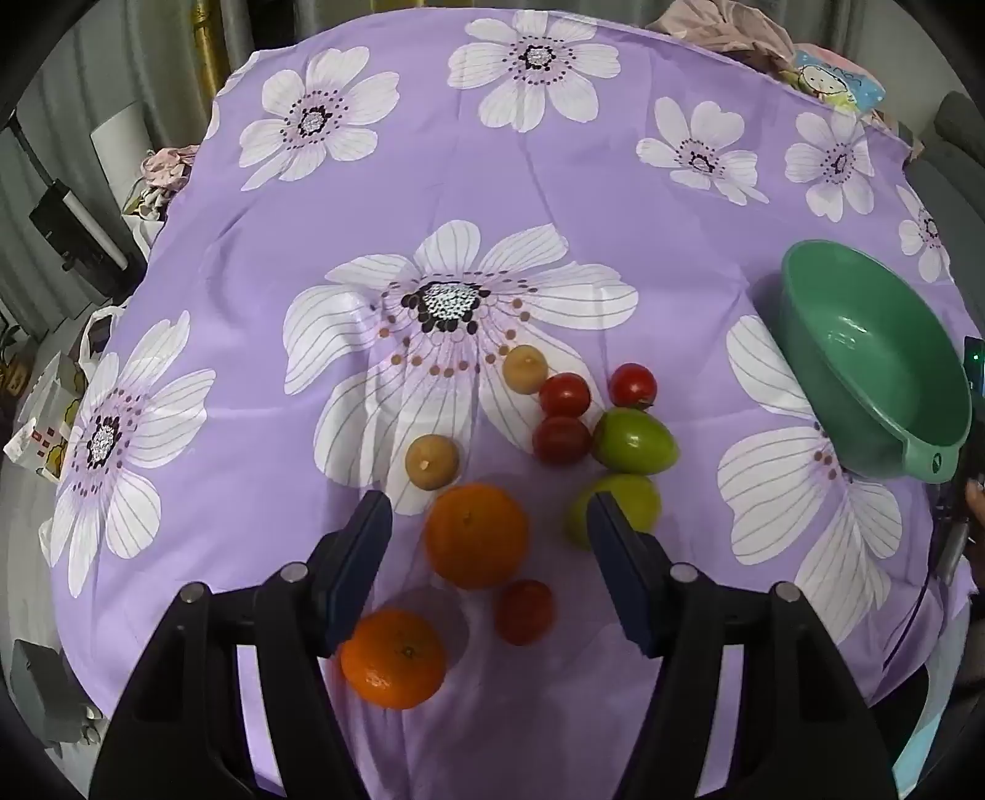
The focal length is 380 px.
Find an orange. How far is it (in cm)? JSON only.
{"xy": [477, 534], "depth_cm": 13.8}
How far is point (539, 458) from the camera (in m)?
0.200
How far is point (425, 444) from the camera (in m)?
0.178
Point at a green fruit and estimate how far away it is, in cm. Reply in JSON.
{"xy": [634, 442], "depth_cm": 18.1}
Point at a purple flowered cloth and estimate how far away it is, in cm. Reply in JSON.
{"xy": [412, 196], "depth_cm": 35.4}
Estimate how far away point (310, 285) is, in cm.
25.8
